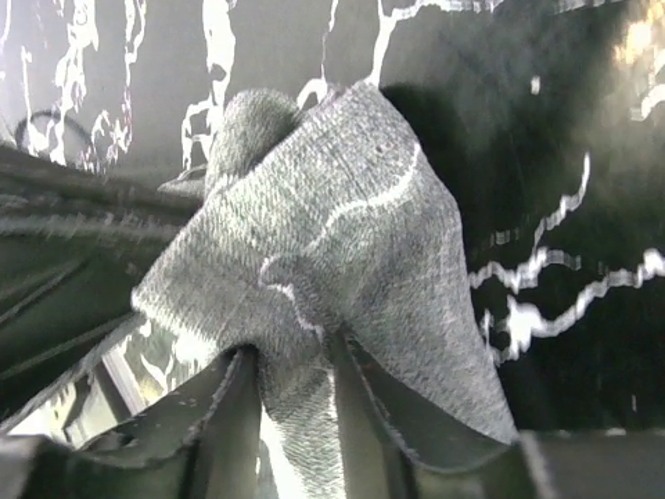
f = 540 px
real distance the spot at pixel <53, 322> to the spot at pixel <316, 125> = 7.1 cm.
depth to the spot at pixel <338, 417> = 12.4 cm.
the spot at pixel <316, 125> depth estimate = 11.8 cm.
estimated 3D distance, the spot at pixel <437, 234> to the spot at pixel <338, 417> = 4.7 cm.
